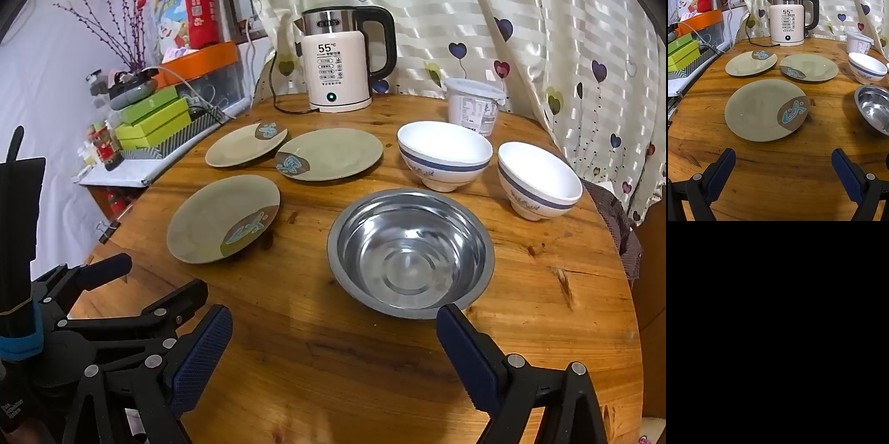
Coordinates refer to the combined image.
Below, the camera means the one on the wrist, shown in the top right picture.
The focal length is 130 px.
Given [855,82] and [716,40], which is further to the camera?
[716,40]

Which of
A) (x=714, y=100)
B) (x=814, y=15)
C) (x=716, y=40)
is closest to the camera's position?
(x=714, y=100)

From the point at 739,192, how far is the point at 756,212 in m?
0.035

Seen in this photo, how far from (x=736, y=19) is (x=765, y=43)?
29.4 cm

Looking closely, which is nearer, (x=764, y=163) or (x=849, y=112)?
(x=764, y=163)

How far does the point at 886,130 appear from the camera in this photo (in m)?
0.179

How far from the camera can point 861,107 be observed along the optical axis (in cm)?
21.2

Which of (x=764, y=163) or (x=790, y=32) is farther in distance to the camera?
(x=790, y=32)

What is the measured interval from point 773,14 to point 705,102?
398 millimetres

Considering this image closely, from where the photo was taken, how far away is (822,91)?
0.261 meters

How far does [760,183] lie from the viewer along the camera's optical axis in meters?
0.146

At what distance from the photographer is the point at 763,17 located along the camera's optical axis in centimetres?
51.5

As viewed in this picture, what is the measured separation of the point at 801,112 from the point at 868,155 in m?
0.134

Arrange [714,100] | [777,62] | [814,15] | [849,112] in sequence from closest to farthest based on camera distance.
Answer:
[849,112]
[714,100]
[777,62]
[814,15]

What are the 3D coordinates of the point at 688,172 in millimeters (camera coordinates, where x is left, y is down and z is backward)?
(147, 99, -153)

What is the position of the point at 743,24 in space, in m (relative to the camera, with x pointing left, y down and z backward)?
(0.169, -0.404, -0.490)

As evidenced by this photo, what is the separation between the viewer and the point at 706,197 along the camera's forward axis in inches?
2.11

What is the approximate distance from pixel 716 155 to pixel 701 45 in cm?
51.5

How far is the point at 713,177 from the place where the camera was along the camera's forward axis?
66mm

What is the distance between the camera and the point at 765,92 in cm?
25.6

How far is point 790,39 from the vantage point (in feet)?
1.466

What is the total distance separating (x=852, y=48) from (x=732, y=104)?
453 millimetres

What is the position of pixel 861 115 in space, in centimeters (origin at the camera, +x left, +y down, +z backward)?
(-12.8, 0.7, -16.8)
